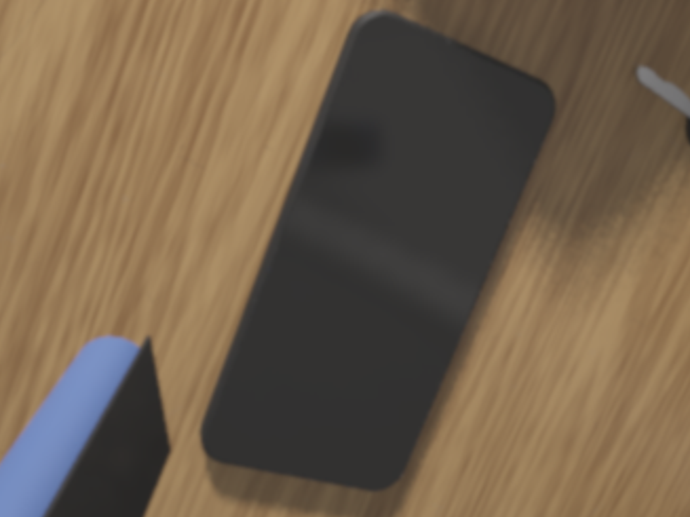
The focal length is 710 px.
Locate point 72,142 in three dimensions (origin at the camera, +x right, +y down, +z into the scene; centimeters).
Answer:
(-7.9, -3.4, 21.0)

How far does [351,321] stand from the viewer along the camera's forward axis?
0.782ft

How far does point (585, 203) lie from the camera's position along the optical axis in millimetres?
256

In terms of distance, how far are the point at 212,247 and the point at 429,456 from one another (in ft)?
0.381

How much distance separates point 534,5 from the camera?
22.9 cm

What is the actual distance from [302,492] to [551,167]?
14.7cm

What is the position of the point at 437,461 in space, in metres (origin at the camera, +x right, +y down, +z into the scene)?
(0.035, 0.077, 0.273)

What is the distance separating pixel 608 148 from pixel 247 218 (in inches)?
5.16

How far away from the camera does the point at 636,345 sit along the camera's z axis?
280mm

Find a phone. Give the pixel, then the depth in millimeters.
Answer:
[376, 256], 234 millimeters

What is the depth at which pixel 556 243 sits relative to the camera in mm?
258

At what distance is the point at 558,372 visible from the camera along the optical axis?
275 mm

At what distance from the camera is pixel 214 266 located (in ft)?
0.756

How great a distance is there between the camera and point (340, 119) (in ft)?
0.712

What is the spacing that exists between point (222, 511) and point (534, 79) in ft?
0.603
